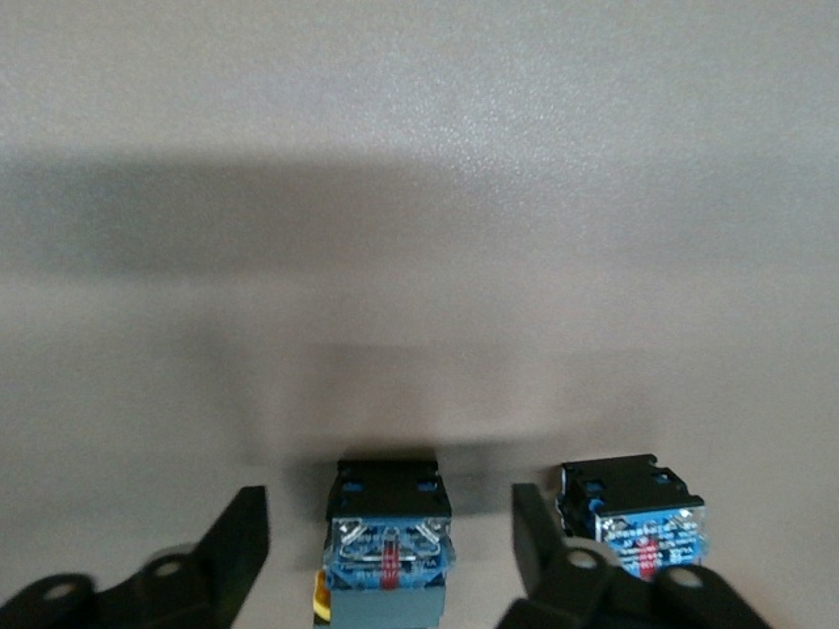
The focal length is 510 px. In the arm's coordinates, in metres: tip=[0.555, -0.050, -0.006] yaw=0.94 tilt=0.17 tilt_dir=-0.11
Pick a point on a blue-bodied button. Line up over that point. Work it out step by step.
Blue-bodied button: at (388, 545)
Spot straight below the gripper: (389, 501)
Offset right in the picture ≈ -0.001 m
Offset up in the picture ≈ 0.004 m
Picture right, in the arm's axes = (cos(yaw), sin(yaw)) = (cos(0.94), sin(0.94)) = (0.590, 0.808)
Picture up, in the arm's axes = (-sin(yaw), cos(yaw)) = (-0.808, 0.590)
Move = offset right × picture right + offset up × picture up = -0.001 × (0.590, 0.808) + 0.004 × (-0.808, 0.590) = (-0.004, 0.002) m
New position = tip + move = (0.555, -0.050) + (-0.004, 0.002) = (0.551, -0.048) m
Distance to move = √((-0.004)² + 0.002²) = 0.004 m
Already lined up (within 0.02 m)? 0.004 < 0.02, so yes
